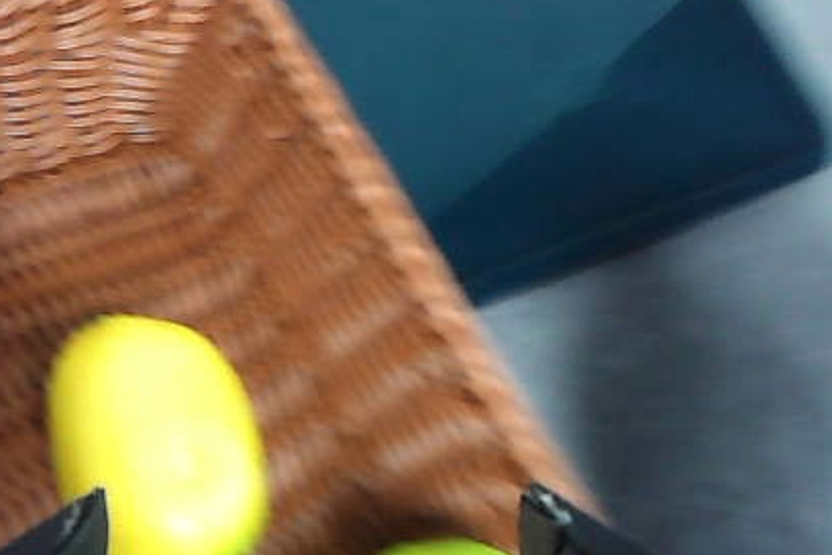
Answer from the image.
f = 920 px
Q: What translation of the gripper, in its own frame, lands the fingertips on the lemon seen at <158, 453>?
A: 4.1 cm left, then 4.0 cm down, then 9.6 cm forward.
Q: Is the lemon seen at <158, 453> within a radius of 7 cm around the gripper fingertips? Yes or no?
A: No.
